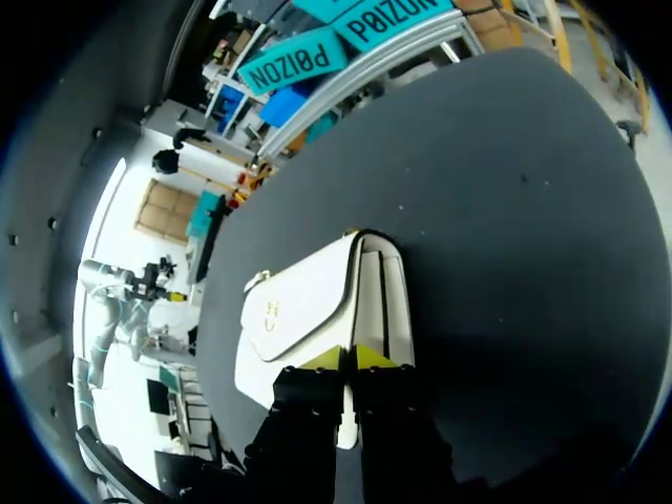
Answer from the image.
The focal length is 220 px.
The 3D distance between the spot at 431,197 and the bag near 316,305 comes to 126 millimetres.
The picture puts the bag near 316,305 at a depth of 148 millimetres.
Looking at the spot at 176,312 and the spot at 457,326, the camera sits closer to the spot at 457,326.
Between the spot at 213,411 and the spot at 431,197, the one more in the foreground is the spot at 431,197.
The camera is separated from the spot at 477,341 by 116 millimetres.
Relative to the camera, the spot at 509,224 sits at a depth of 119 millimetres.
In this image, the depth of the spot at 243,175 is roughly 3245 millimetres.
